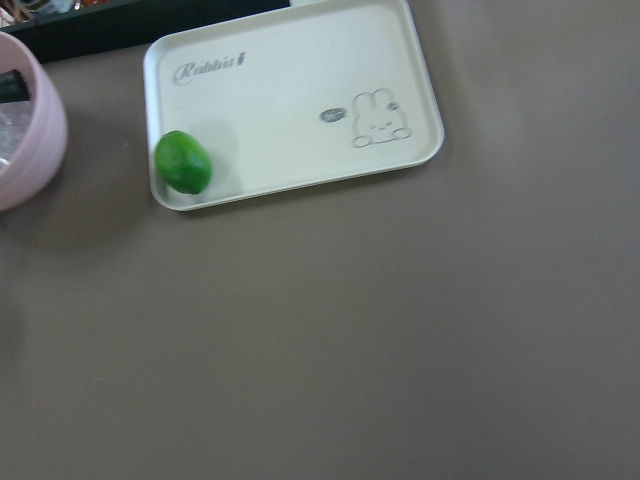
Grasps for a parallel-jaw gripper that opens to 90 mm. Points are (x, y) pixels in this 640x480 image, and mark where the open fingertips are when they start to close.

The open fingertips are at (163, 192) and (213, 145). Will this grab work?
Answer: Yes

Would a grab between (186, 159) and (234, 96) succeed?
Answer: No

